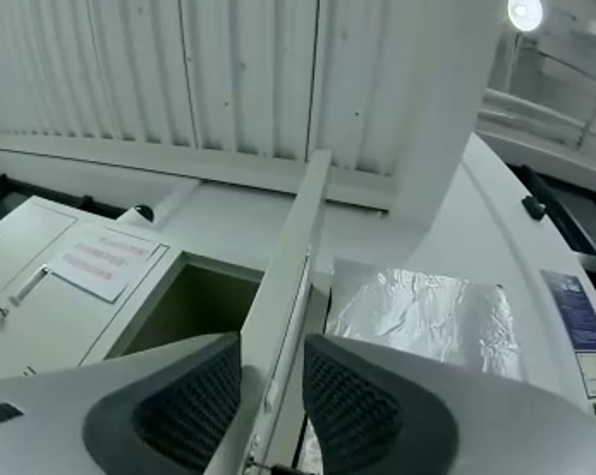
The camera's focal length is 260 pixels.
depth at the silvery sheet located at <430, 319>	502 millimeters.
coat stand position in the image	Not in view.
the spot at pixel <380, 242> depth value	1258 millimeters.
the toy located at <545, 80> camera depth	Can't see any toy.
